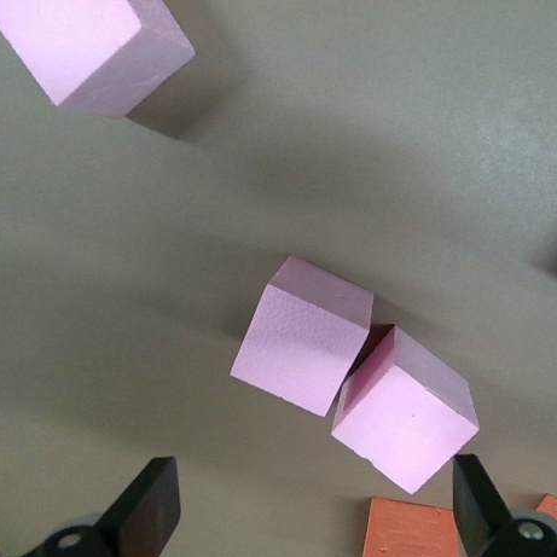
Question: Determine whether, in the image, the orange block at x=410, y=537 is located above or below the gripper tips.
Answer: below

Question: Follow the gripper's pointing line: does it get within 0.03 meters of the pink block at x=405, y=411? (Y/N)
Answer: N

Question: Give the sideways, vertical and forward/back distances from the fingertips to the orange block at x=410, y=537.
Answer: 0.055 meters right, 0.123 meters down and 0.137 meters forward

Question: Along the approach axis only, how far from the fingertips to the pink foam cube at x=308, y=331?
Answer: ~0.088 meters

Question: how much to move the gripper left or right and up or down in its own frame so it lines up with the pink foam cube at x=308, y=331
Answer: 0.008 meters left and 0.029 meters up

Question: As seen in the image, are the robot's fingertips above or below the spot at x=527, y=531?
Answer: above

